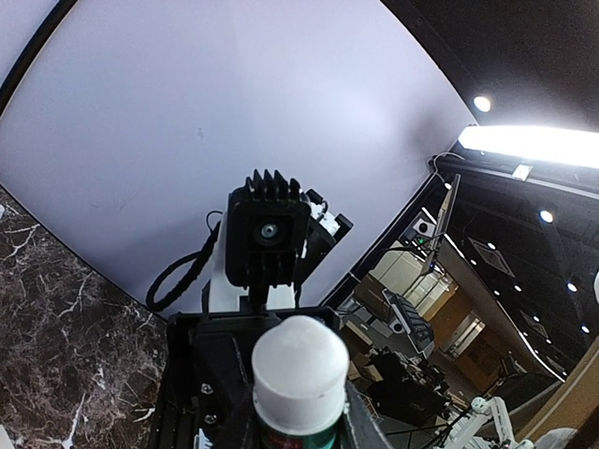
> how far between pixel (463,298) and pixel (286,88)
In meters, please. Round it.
5.90 m
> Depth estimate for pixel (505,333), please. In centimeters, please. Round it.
515 cm
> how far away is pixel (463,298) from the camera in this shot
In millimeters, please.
5319 mm
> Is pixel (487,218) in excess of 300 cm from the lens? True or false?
True
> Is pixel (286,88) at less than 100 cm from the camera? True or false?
True
